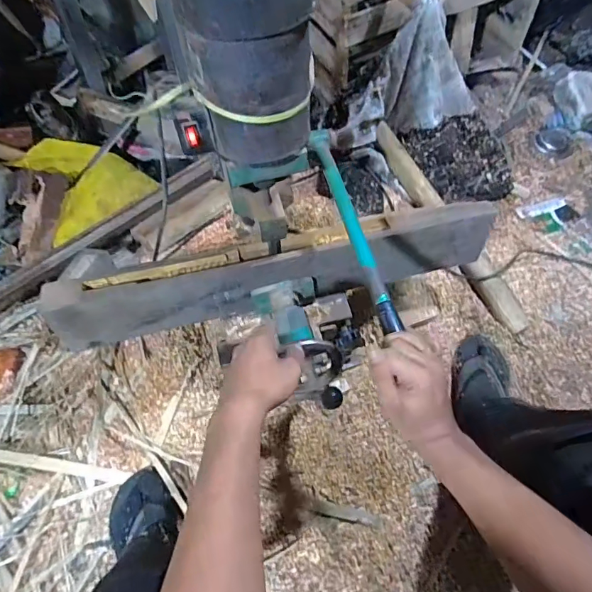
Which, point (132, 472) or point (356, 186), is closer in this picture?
point (132, 472)

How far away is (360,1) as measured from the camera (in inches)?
41.68

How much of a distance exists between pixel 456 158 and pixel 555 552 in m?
1.028

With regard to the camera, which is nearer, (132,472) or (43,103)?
(132,472)

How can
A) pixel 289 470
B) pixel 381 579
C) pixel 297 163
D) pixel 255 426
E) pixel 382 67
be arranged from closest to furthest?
pixel 255 426 → pixel 297 163 → pixel 381 579 → pixel 289 470 → pixel 382 67

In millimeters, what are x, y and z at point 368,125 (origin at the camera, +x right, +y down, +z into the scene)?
(172, -402, 1080)

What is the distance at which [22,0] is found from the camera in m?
1.179

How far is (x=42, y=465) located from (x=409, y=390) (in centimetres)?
72.5

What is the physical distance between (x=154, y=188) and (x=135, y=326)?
21.26 inches

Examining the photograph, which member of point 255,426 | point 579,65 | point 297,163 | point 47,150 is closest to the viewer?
point 255,426

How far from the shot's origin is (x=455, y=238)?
768mm

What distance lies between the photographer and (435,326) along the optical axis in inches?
36.67

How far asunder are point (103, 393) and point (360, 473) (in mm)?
507

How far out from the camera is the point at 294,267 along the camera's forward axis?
2.424ft

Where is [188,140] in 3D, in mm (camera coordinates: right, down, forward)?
(-120, -173, 510)

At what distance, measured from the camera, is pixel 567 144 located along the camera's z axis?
133.7 cm

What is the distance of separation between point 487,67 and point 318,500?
4.607ft

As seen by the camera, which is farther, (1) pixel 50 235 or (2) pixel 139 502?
(1) pixel 50 235

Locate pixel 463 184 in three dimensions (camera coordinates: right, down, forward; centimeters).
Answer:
(41.8, -27.8, 113.8)

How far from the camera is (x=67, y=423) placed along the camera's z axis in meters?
0.875

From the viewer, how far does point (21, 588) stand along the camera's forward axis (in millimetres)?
734

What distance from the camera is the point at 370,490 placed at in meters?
0.786

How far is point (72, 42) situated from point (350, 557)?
4.239 feet
